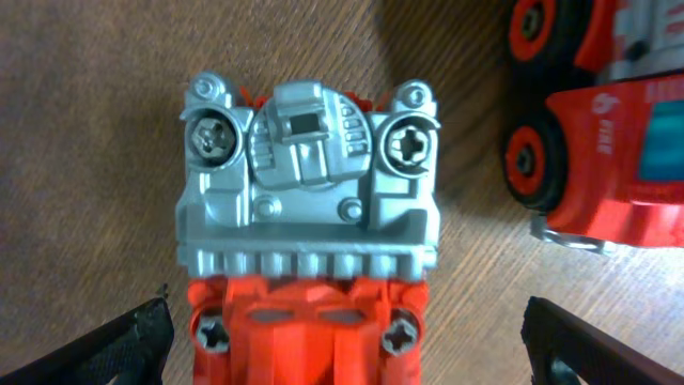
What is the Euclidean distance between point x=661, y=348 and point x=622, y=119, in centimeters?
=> About 12.4 centimeters, straight-line.
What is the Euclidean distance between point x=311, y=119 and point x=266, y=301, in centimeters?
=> About 3.8 centimeters, straight-line.
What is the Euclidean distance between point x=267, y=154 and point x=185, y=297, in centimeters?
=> About 9.5 centimeters, straight-line.
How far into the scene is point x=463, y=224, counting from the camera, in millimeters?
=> That's 135 millimeters.
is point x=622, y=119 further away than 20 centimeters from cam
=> nope
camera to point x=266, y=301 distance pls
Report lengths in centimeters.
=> Point x=266, y=301 sits about 7.0 centimeters away.
